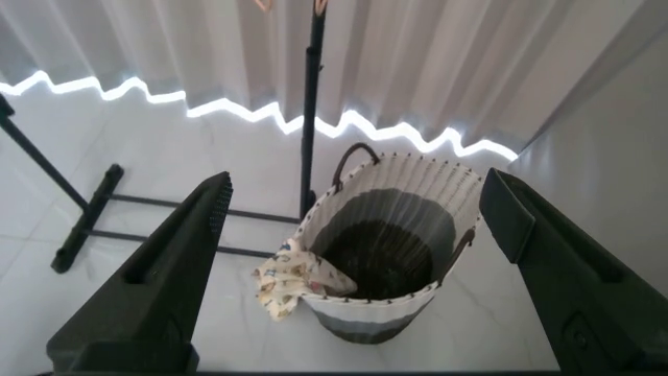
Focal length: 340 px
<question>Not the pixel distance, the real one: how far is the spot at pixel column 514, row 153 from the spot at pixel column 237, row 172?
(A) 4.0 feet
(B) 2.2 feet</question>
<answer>A</answer>
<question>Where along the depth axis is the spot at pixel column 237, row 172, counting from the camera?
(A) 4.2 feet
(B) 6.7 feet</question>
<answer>A</answer>
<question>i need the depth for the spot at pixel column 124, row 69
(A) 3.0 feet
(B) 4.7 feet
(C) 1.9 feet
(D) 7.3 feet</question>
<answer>B</answer>
